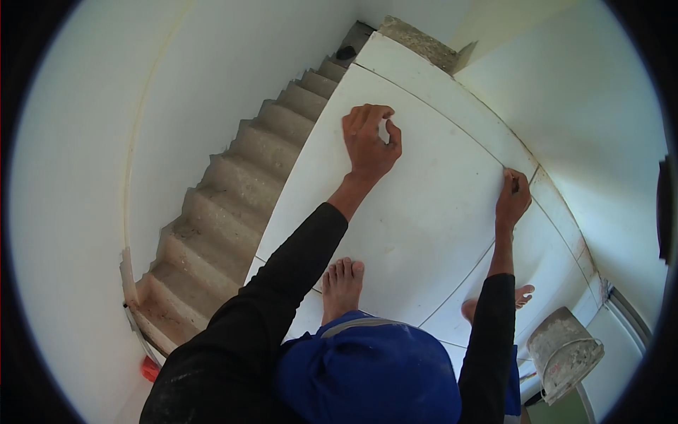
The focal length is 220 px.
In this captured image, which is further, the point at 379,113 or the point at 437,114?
the point at 437,114

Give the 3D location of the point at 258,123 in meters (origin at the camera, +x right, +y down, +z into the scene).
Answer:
(-0.693, -0.711, 1.599)

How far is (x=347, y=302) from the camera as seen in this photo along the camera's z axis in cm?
47.7

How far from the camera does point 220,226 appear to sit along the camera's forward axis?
130.2cm

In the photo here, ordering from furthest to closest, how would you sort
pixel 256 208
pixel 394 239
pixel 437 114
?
pixel 256 208 → pixel 394 239 → pixel 437 114

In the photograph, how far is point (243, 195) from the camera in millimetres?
1427

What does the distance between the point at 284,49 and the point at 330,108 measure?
1.732m

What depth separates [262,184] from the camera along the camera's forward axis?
1.470m

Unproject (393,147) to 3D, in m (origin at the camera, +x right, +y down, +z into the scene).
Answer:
(0.083, -0.102, 0.338)

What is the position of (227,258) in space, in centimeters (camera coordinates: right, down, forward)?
(-76.6, 31.9, 127.0)

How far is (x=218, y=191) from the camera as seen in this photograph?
1357mm

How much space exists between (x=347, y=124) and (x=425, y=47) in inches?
10.93

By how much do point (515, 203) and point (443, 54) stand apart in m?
0.359

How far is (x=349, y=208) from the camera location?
359 millimetres

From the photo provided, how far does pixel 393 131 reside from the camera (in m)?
0.341

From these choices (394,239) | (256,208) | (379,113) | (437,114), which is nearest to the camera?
(379,113)

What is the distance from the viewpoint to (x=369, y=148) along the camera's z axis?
329mm

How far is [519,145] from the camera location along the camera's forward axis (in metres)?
0.365

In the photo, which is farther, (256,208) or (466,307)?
(256,208)

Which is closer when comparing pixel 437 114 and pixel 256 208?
pixel 437 114

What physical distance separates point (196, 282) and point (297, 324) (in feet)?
3.773

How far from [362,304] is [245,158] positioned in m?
1.374

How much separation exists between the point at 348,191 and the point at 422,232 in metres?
0.207
